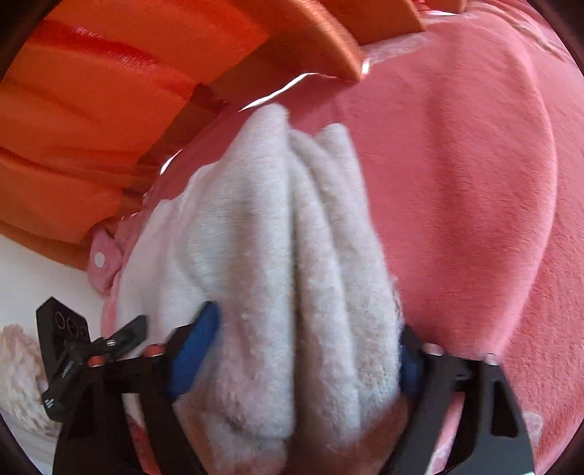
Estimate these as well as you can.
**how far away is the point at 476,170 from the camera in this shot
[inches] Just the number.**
3.6

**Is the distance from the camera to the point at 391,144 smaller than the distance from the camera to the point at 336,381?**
nope

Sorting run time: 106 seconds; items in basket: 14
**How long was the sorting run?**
106 seconds

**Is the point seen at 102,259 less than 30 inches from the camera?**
yep

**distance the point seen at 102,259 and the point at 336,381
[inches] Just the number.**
26.3

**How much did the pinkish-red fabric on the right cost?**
Can't tell from the photo

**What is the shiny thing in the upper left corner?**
Crinkled orange-red glossy material

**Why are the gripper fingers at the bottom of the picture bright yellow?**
The gripper fingers aren't yellow; they are black.

